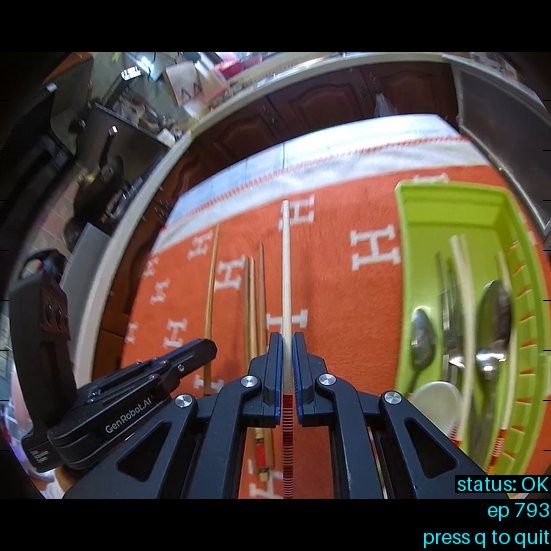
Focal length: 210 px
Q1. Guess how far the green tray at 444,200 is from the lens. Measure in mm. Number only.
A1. 134

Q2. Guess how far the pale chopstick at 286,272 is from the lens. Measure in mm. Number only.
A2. 146

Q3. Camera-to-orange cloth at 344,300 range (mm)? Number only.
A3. 178

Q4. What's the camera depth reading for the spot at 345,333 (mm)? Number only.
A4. 166

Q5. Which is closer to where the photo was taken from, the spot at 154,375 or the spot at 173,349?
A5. spot at 154,375

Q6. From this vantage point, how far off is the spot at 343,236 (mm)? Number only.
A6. 205

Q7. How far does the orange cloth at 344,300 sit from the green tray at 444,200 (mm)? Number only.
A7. 132

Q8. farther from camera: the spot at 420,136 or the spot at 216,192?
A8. spot at 216,192

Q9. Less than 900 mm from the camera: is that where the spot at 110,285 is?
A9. Yep.

